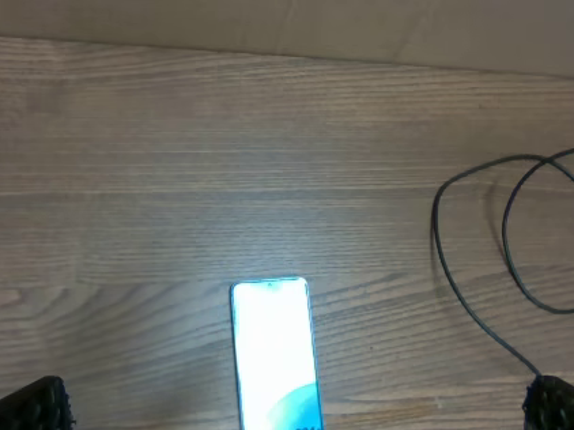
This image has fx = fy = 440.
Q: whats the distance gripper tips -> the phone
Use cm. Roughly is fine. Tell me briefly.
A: Something like 33 cm.
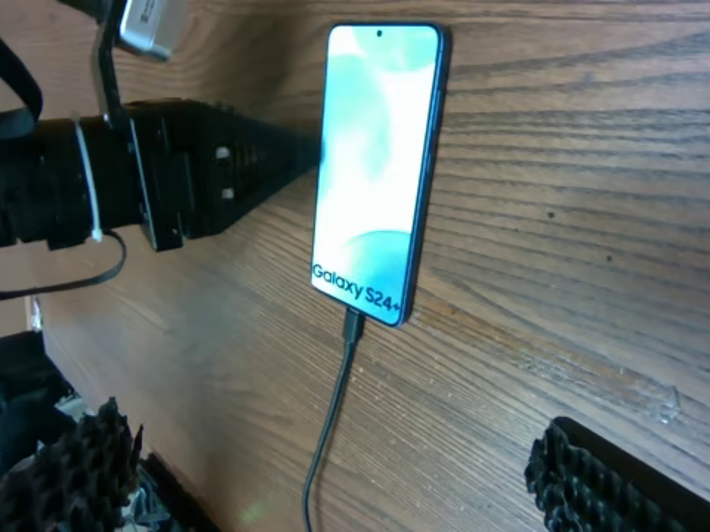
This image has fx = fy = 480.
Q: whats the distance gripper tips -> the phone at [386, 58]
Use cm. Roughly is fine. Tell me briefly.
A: Something like 20 cm.
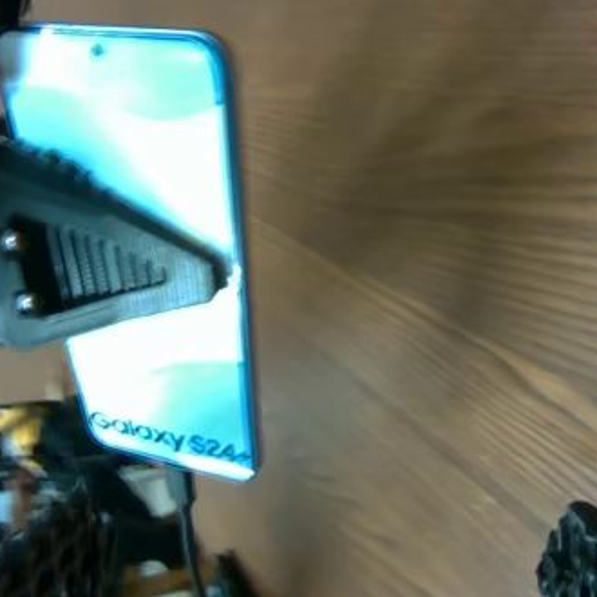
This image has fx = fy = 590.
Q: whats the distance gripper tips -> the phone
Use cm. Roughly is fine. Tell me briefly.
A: Something like 13 cm.
